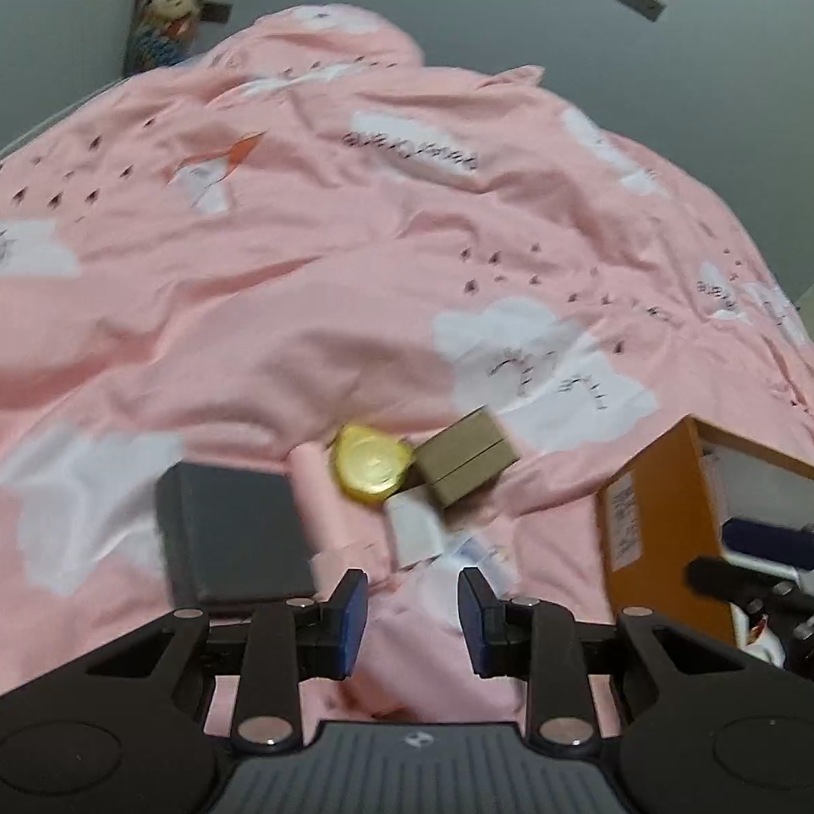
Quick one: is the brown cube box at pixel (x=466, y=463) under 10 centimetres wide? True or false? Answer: True.
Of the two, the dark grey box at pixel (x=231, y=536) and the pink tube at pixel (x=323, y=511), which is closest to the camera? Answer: The dark grey box.
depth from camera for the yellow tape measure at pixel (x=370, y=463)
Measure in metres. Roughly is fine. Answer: 0.36 metres.
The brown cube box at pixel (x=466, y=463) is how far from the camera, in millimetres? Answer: 342 millimetres.
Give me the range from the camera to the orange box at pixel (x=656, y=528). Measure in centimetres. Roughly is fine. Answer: 33 centimetres.
